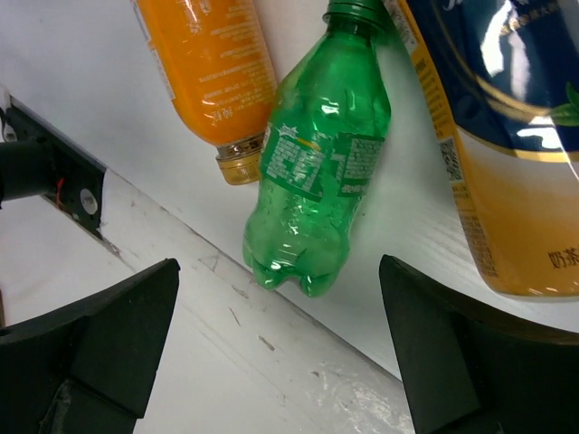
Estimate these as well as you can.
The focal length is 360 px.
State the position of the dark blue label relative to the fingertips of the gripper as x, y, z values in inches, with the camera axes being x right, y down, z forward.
(3.0, -2.9, -1.3)
